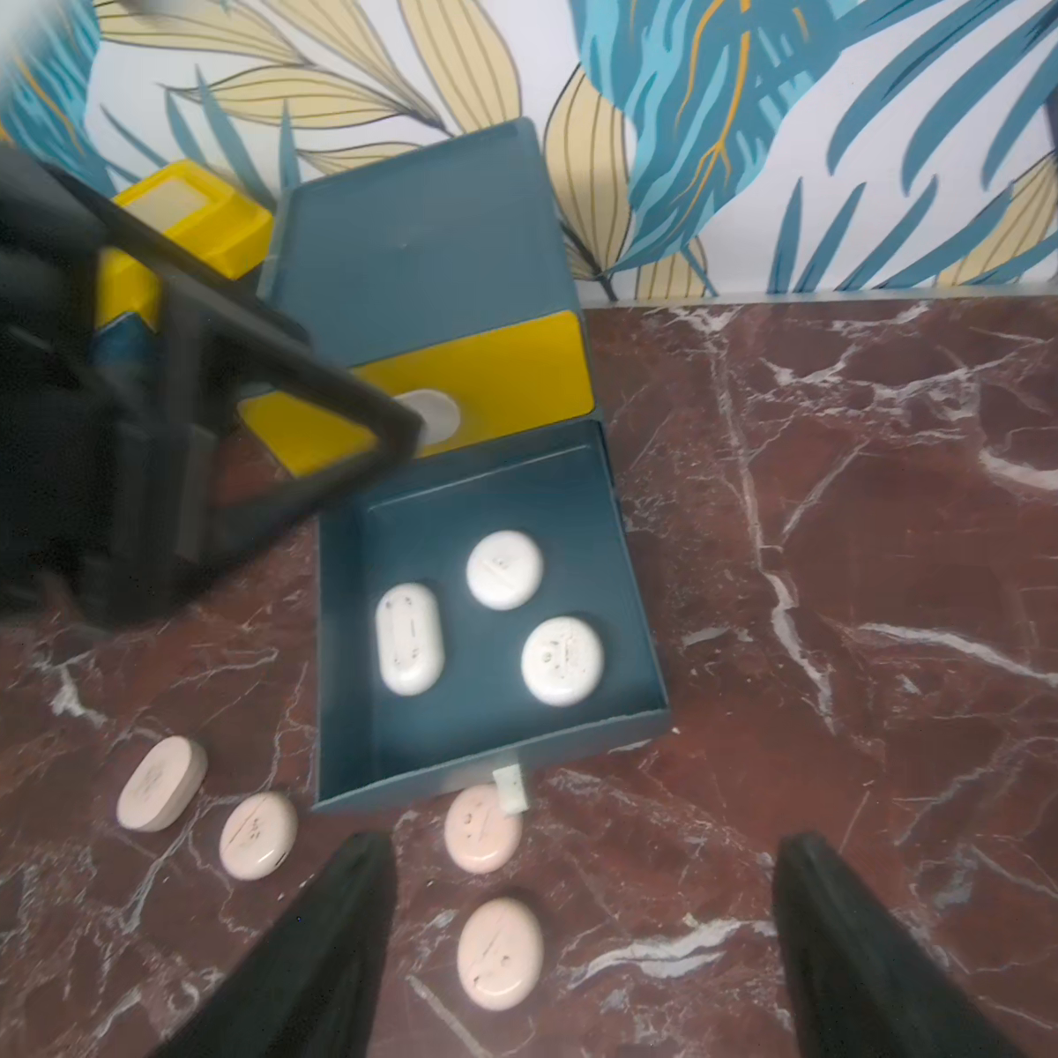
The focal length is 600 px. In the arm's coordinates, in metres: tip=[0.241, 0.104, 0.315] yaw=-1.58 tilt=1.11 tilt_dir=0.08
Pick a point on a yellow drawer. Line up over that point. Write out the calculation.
Yellow drawer: pixel (514, 372)
Spot straight below the gripper: (673, 958)
Offset right in the picture ≈ -0.056 m
Offset up in the picture ≈ 0.235 m
Picture right, in the arm's axes = (cos(yaw), sin(yaw)) = (cos(-1.58), sin(-1.58)) = (-0.009, -1.000)
Picture up, in the arm's axes = (-sin(yaw), cos(yaw)) = (1.000, -0.009)
Move = offset right · picture right + offset up · picture up = -0.056 · (-0.009, -1.000) + 0.235 · (1.000, -0.009) = (0.236, 0.054) m
Goal = tip + move = (0.241, 0.104) + (0.236, 0.054) = (0.477, 0.158) m
Length of the move = √(0.236² + 0.054²) = 0.242 m
Lined up before the move (within 0.02 m)? 0.242 ≥ 0.02, so no
